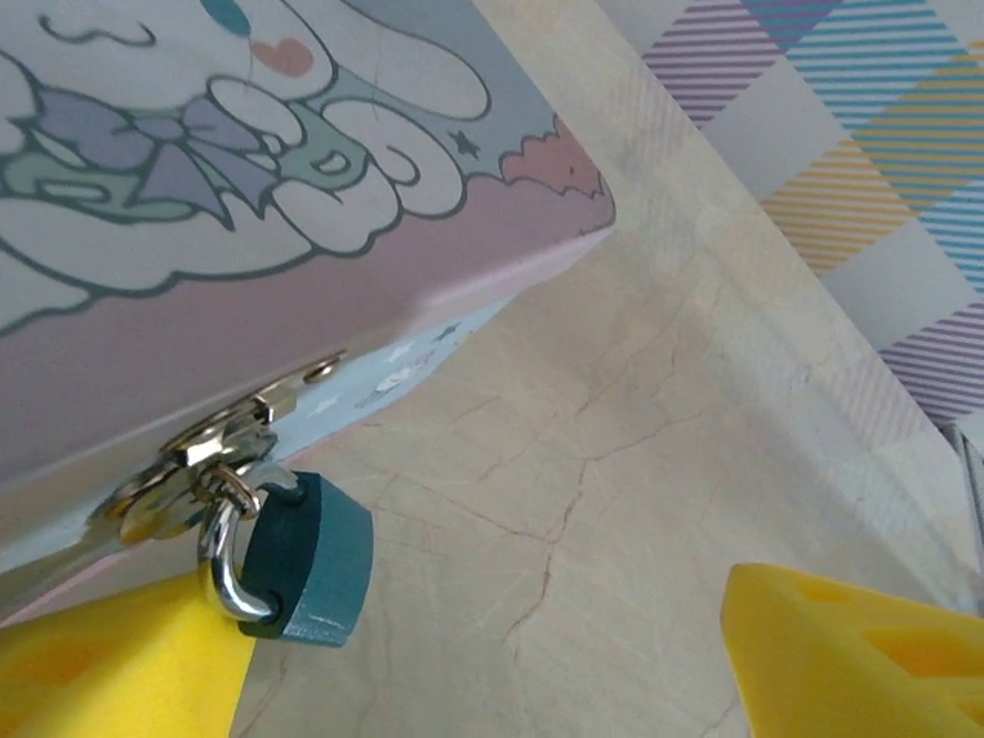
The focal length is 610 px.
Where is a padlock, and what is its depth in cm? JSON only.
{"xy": [309, 555], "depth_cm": 8.3}
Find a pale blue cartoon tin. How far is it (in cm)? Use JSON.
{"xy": [231, 231], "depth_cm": 5.8}
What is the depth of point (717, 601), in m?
0.20
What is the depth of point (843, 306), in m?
0.55
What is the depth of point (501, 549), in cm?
15.6
